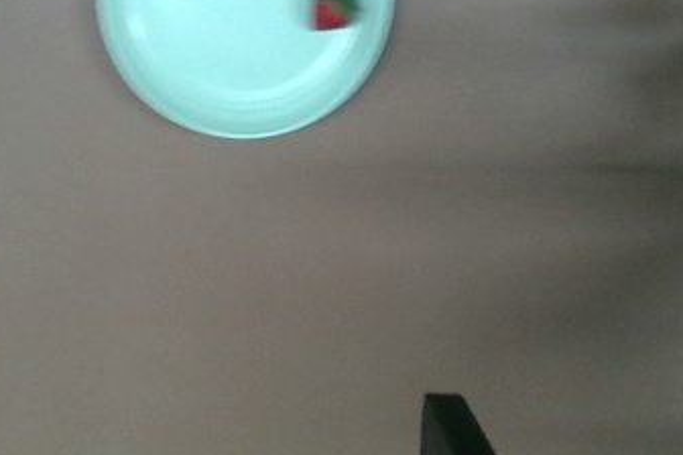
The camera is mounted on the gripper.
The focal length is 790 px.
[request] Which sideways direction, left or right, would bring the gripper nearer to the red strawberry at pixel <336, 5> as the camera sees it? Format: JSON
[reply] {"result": "right"}
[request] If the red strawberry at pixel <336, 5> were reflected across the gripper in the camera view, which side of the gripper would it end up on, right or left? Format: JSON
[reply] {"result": "left"}
